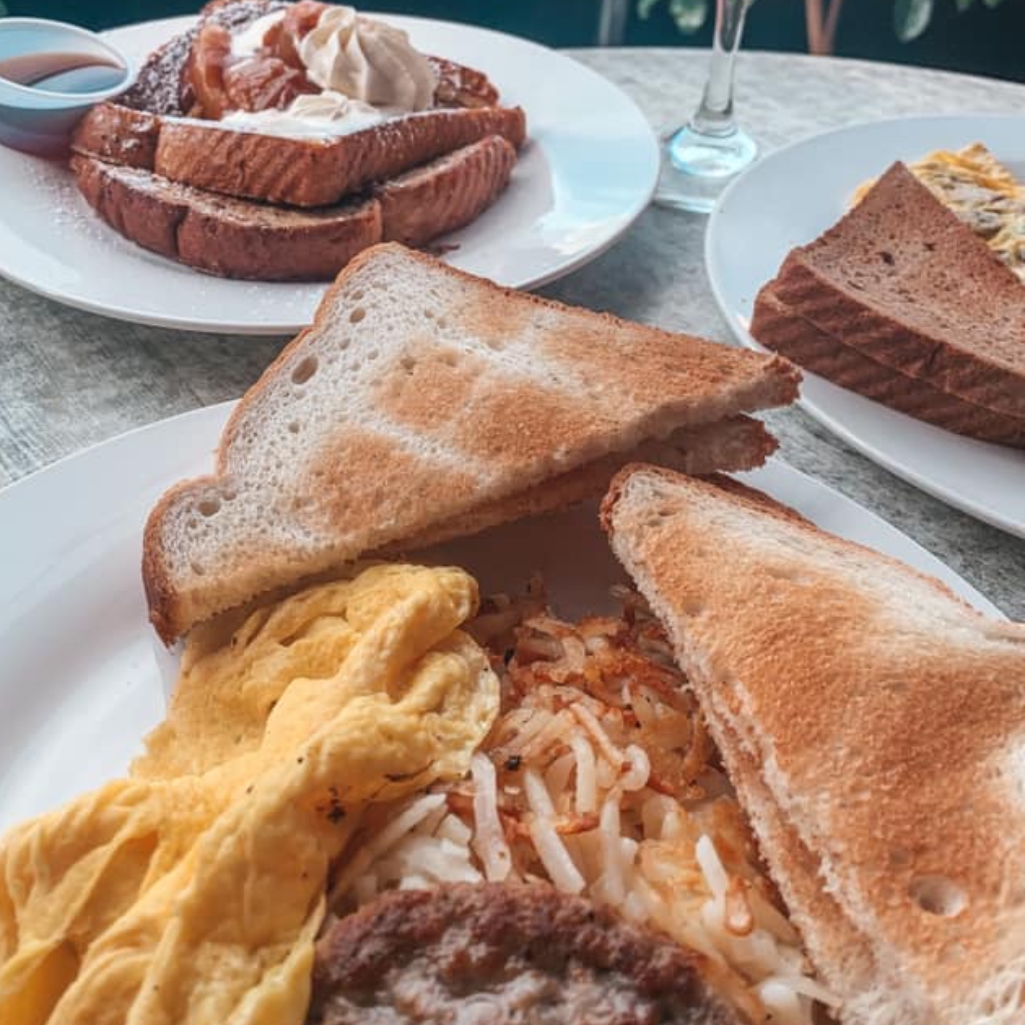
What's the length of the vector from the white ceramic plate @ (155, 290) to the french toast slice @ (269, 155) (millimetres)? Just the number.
63
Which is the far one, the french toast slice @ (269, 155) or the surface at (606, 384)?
french toast slice @ (269, 155)
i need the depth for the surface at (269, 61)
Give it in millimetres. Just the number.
611
